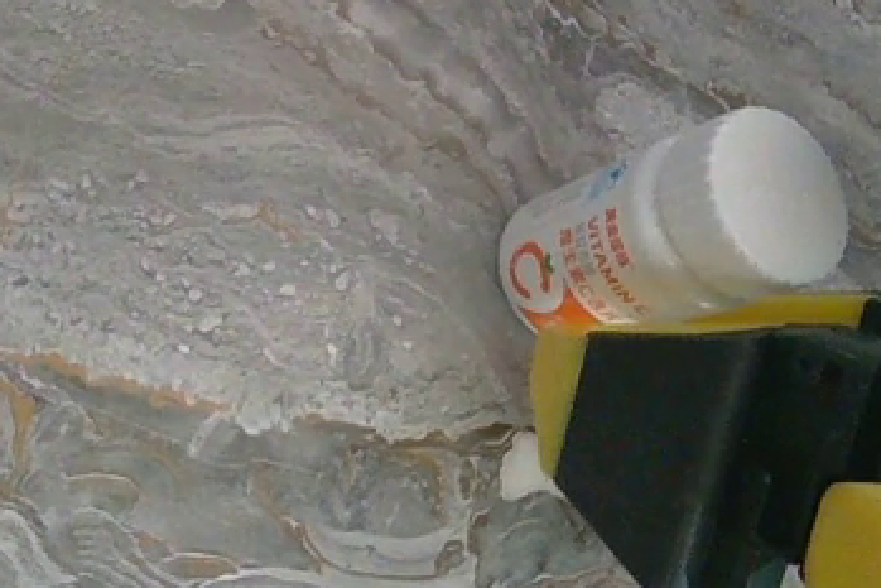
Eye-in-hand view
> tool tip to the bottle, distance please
Measured from the fingertips, the bottle is 147 millimetres away.
